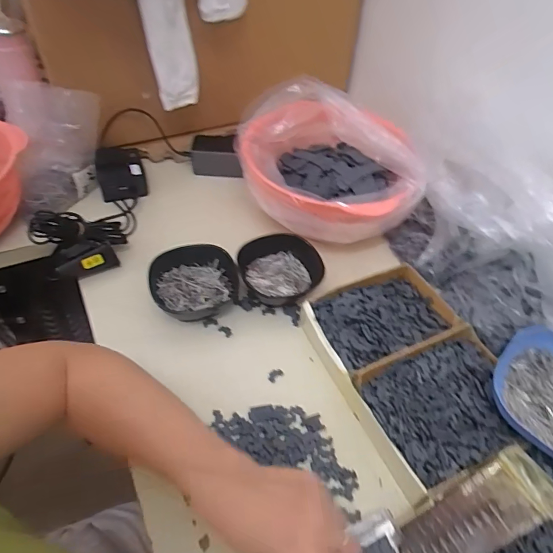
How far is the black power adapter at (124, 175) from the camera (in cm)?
66.8
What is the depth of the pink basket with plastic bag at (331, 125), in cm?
62.1
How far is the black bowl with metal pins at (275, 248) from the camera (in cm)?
56.2
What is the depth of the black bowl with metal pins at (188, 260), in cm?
54.0
